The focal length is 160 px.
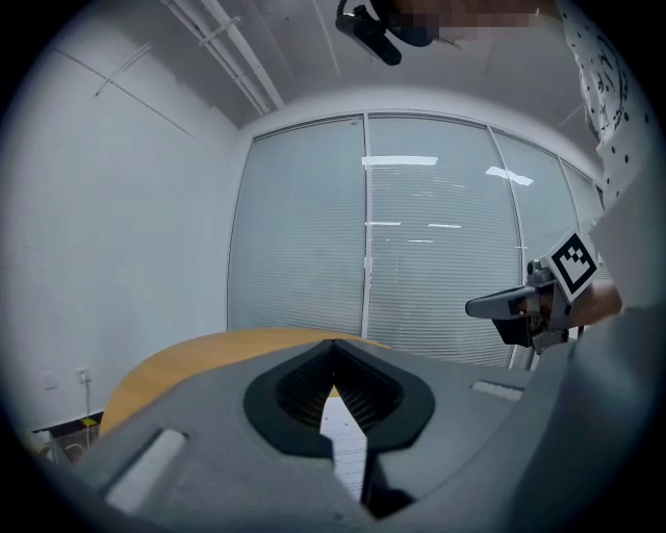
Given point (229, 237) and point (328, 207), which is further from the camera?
point (229, 237)

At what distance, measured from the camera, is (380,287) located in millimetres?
905

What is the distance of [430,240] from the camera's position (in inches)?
33.92

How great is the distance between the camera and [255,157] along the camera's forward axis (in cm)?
125.7

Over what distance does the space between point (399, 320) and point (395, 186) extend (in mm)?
849

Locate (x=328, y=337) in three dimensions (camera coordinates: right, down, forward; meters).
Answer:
(-0.025, 0.401, 0.799)

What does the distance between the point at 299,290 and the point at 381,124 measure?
1.46 m

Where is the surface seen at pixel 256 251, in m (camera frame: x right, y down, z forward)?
(-0.585, -0.094, 1.128)

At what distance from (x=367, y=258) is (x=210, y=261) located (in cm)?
129.7

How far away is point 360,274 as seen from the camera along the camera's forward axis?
94.2 centimetres

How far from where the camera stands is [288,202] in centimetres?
110.8

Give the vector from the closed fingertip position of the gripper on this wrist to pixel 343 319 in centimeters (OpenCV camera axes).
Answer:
(6.0, 29.0, 82.7)

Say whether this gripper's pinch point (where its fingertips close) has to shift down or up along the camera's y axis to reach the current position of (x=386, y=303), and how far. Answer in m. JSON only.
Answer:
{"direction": "down", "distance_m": 0.183}

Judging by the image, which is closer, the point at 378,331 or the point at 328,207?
the point at 378,331

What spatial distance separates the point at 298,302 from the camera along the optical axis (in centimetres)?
101.4

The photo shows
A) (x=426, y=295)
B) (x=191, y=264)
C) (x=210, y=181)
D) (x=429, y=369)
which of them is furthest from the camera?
(x=210, y=181)

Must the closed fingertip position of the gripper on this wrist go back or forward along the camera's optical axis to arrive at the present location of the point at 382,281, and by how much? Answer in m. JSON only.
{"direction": "forward", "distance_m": 0.796}

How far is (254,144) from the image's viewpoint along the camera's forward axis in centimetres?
129.2

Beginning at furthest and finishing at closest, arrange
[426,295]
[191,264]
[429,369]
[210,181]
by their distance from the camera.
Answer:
[210,181]
[191,264]
[426,295]
[429,369]

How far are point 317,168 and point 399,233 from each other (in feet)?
2.54

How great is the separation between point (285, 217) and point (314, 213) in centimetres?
22.7

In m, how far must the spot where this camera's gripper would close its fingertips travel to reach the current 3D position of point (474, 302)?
0.21

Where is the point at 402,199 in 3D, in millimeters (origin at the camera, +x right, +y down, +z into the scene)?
(446, -416, 921)

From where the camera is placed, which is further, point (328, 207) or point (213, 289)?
point (213, 289)

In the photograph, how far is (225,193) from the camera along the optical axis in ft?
4.14

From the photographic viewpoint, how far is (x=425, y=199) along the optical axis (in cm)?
88.7

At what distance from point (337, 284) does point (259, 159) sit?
1.35 meters
